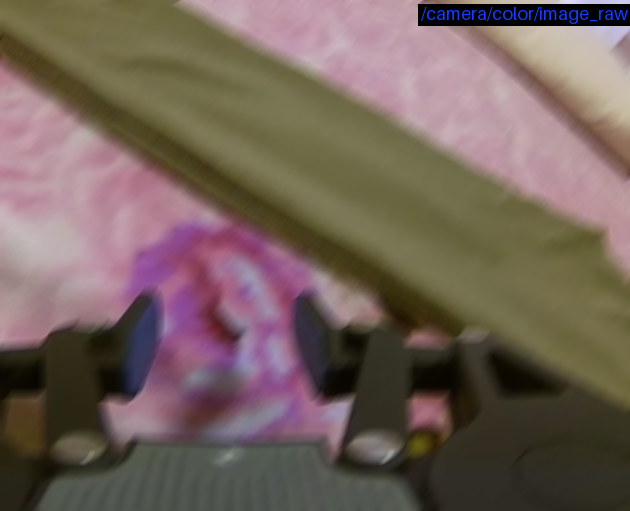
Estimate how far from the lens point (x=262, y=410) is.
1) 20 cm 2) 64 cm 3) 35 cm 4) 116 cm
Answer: 1
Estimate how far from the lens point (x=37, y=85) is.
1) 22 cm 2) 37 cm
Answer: 1
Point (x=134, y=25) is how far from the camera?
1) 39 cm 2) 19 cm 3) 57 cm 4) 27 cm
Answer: 4
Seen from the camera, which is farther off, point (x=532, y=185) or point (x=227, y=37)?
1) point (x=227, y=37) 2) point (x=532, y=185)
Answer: 2
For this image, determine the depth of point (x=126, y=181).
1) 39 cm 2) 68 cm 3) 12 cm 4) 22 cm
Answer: 4
